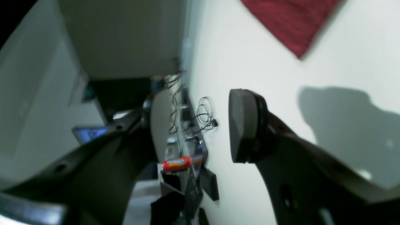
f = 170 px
The 3D distance between the spot at column 221, row 85 and the shirt @ column 290, row 19 comes to 24.0 centimeters.
The 3D distance between the spot at column 274, row 67 and the red-labelled packet @ column 177, row 163 comes to 72.8 centimeters.
The 3D distance between the spot at column 329, row 108 and the spot at column 143, row 67 comes to 84.6 centimeters.
